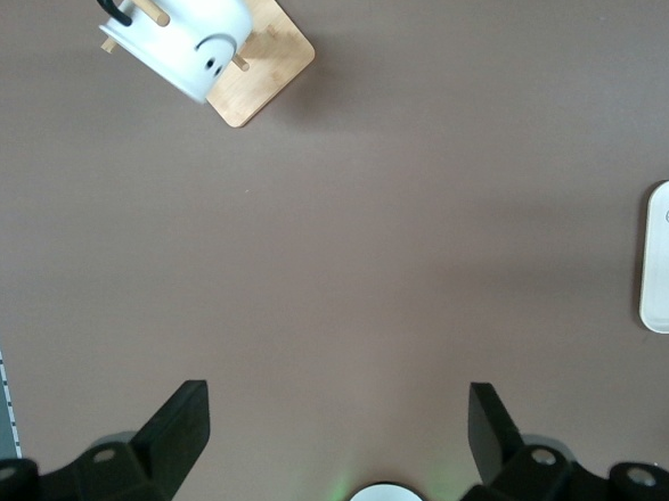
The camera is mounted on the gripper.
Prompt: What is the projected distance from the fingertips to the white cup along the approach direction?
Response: approx. 200mm

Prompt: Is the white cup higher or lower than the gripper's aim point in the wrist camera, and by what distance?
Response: up 196mm

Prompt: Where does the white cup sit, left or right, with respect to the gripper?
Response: left

